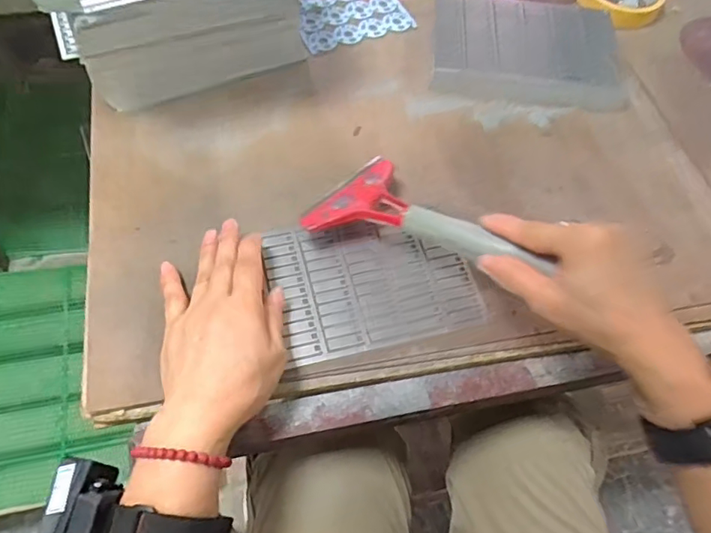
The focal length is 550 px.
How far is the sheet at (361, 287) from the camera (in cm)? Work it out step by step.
Opposite edges: (284, 322), (475, 280)
Real size ≈ 15.6 cm
Size in the image = sqrt((475 - 284)^2 + (322 - 280)^2) = 196 px
Depth = focal length * real size / size in the image = 550 * 15.6 / 196 = 43.8 cm
